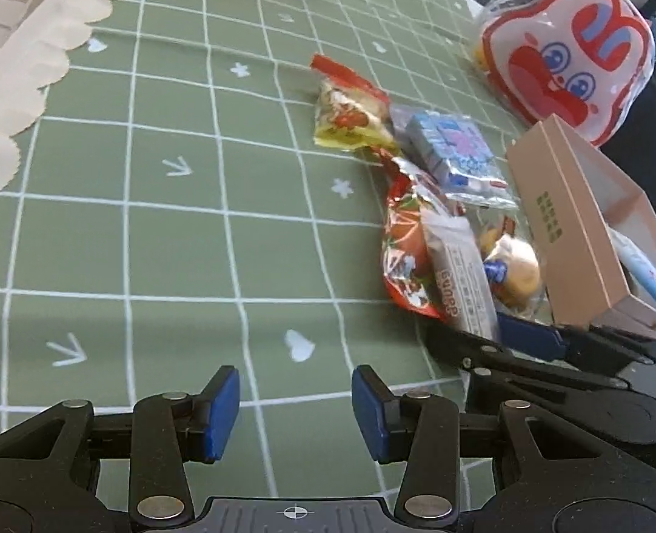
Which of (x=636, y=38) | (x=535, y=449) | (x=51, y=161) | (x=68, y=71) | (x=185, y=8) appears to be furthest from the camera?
(x=636, y=38)

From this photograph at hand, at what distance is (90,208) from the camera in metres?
0.186

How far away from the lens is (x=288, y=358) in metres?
0.199

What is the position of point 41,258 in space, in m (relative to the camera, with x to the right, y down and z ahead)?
(-0.119, -0.004, 0.163)

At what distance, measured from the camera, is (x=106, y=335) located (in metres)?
0.164

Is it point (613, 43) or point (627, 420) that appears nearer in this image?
point (627, 420)

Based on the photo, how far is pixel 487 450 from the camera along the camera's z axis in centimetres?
9.2

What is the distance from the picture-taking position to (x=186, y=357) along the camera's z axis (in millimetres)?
177

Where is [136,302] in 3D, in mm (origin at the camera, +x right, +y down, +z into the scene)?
(-79, 15, 177)

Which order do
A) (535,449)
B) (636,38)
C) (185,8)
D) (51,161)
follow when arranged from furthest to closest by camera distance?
(636,38), (185,8), (51,161), (535,449)

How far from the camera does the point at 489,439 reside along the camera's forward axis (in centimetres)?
9.0

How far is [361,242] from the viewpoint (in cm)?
25.7

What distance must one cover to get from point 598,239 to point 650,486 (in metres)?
0.293

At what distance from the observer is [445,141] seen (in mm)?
306

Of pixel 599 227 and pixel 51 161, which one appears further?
pixel 599 227

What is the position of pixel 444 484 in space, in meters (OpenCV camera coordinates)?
(0.020, 0.036, 0.067)

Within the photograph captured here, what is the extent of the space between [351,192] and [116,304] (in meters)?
0.156

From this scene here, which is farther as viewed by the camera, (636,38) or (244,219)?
(636,38)

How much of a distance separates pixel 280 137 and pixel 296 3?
0.206 m

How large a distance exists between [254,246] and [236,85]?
12.5 centimetres

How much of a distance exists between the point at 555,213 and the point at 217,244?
0.922ft

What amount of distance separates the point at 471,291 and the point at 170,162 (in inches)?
7.07

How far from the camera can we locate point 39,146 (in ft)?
0.609
